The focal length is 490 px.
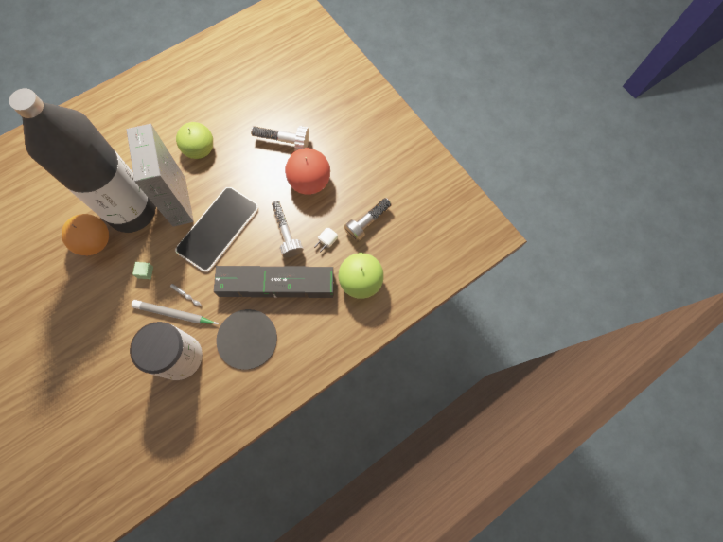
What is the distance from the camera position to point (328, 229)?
33.65 inches

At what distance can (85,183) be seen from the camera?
2.253 feet

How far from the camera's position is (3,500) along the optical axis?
0.72 m

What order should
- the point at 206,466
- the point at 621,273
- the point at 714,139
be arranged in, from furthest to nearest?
the point at 714,139
the point at 621,273
the point at 206,466

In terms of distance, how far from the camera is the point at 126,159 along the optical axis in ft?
2.95

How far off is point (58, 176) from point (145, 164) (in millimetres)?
112

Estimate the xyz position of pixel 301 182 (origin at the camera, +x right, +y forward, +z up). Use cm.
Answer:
(-10.2, 83.3, 15.1)

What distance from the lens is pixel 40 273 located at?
0.83m

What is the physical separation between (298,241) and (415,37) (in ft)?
4.84

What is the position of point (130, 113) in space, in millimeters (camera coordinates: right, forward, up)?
(-440, 928, 299)

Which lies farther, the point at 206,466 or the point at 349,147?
the point at 349,147

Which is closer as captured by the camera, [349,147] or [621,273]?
[349,147]

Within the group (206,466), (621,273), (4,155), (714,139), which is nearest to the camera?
(206,466)

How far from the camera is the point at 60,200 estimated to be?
87.0 cm

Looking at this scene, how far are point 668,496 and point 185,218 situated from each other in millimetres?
1579

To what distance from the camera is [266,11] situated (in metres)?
1.01

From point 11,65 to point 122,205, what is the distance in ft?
5.23

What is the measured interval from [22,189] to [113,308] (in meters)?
0.29

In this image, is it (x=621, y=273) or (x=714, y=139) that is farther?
(x=714, y=139)

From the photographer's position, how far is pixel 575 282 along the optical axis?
1.68 meters

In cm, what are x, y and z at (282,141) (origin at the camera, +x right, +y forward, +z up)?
(-14.5, 89.6, 23.7)

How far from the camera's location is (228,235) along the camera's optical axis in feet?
2.80

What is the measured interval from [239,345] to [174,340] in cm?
12.8
